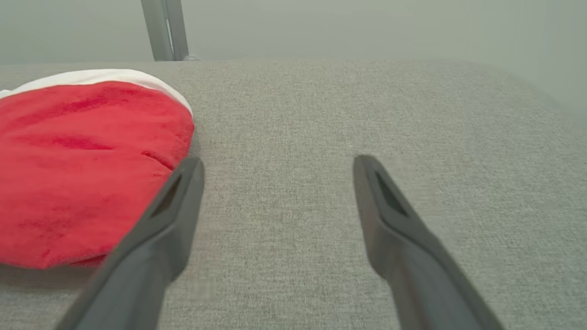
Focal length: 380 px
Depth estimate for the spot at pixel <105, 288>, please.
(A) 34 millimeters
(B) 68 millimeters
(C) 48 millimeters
(B)
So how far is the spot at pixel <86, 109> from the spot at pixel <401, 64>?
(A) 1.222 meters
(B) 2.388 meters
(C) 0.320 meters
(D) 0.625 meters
(C)
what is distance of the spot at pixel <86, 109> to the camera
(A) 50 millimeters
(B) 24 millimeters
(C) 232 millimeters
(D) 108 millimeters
(C)
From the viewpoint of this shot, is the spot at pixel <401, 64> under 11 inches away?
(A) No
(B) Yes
(A)
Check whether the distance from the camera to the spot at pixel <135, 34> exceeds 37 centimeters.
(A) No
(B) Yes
(B)
